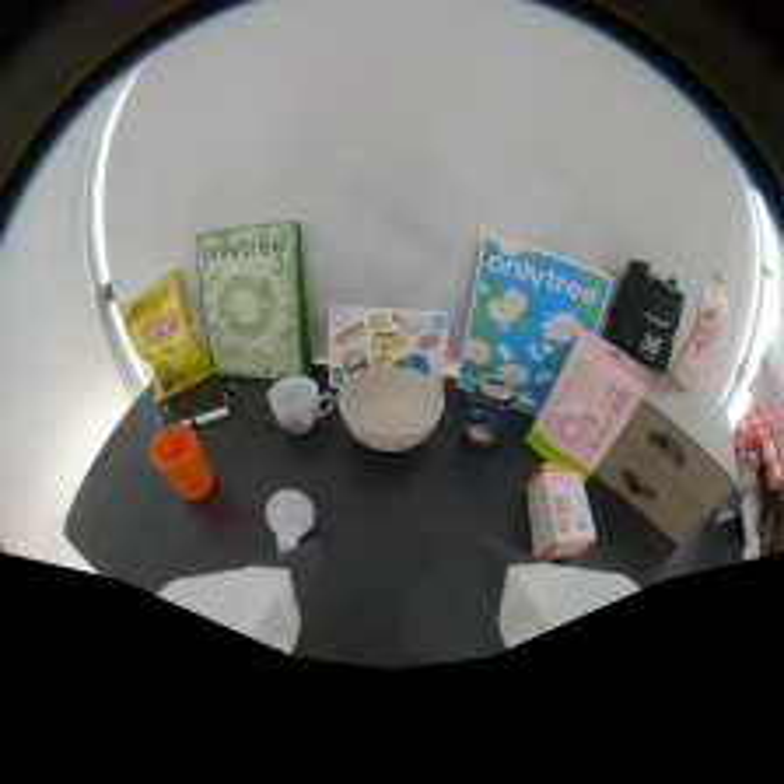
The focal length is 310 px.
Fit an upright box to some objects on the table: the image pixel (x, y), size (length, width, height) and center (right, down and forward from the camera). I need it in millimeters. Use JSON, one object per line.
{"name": "orange and white box", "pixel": [561, 519], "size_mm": [116, 70, 62], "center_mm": [209, 159, 326]}
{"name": "orange cup", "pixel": [176, 449], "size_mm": [86, 77, 91], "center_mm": [-285, 99, 334]}
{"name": "white mug", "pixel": [295, 400], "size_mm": [102, 78, 69], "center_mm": [-133, 21, 460]}
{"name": "beige bowl", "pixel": [383, 407], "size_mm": [151, 144, 74], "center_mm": [3, 36, 449]}

